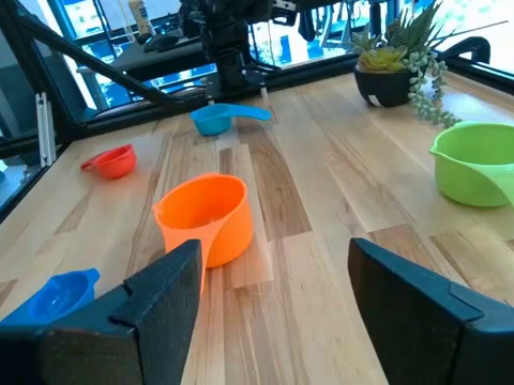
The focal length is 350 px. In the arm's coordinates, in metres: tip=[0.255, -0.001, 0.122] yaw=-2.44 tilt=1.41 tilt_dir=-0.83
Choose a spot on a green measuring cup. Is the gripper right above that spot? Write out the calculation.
Green measuring cup: pixel (490, 170)
Spot straight below the gripper: below the image
Gap right in the image ≈ 0.164 m
Gap up in the image ≈ 0.152 m
Image right, in the arm's axes = (cos(yaw), sin(yaw)) = (cos(-2.44), sin(-2.44)) = (-0.764, -0.645)
Image up, in the arm's axes = (-sin(yaw), cos(yaw)) = (0.645, -0.764)
Move = gap right × image right + gap up × image up = 0.164 × (-0.764, -0.645) + 0.152 × (0.645, -0.764) = (-0.027, -0.222) m
New position = tip + move = (0.255, -0.001) + (-0.027, -0.222) = (0.228, -0.223) m
Distance to move = √((-0.027)² + (-0.222)²) = 0.224 m
Lined up (within 0.02 m)? 0.224 ≥ 0.02, so no
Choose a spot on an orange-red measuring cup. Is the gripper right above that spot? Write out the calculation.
Orange-red measuring cup: pixel (202, 213)
Spot straight below the gripper: below the image
Gap right in the image ≈ -0.078 m
Gap up in the image ≈ 0.202 m
Image right, in the arm's axes = (cos(yaw), sin(yaw)) = (cos(-2.44), sin(-2.44)) = (-0.764, -0.645)
Image up, in the arm's axes = (-sin(yaw), cos(yaw)) = (0.645, -0.764)
Move = gap right × image right + gap up × image up = -0.078 × (-0.764, -0.645) + 0.202 × (0.645, -0.764) = (0.190, -0.104) m
New position = tip + move = (0.255, -0.001) + (0.190, -0.104) = (0.445, -0.105) m
Distance to move = √(0.190² + (-0.104)²) = 0.217 m
Lined up (within 0.02 m)? 0.217 ≥ 0.02, so no
